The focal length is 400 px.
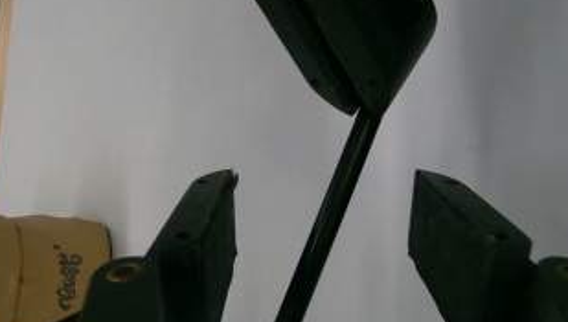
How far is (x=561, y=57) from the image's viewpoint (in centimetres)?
13.8

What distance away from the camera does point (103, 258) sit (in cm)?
25.6

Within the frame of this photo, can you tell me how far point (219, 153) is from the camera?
0.731ft

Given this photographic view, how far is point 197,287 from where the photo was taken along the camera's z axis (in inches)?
2.83

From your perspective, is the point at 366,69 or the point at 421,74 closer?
the point at 366,69

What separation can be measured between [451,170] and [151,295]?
126 mm

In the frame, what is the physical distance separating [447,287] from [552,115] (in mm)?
91

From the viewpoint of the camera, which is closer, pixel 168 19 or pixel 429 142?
pixel 429 142

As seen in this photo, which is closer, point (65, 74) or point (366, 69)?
point (366, 69)

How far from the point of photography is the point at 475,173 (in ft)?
0.49

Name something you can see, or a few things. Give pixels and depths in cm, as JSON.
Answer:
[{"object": "rod", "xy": [324, 234], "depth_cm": 9.1}]

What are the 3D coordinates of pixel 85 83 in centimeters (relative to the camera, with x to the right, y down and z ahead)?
(-15.6, -6.0, 31.3)

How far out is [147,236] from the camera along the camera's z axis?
249 mm

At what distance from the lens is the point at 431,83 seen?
0.16 metres

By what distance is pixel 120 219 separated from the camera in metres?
0.27

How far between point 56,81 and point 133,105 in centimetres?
11.7

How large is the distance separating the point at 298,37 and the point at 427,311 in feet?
0.39

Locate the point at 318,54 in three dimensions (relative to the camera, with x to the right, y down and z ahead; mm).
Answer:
(8, -23, 88)
